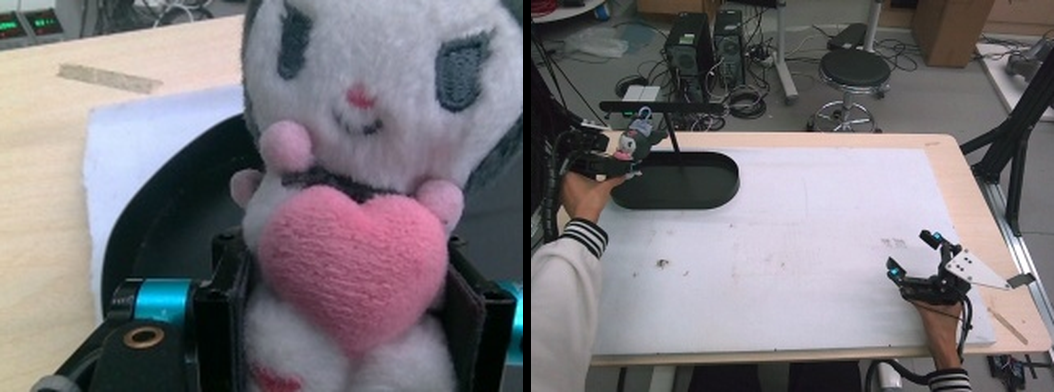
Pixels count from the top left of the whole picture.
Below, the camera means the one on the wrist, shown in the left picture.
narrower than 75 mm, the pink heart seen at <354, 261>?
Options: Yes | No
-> Yes
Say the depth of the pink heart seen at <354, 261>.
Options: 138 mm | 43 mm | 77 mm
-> 77 mm
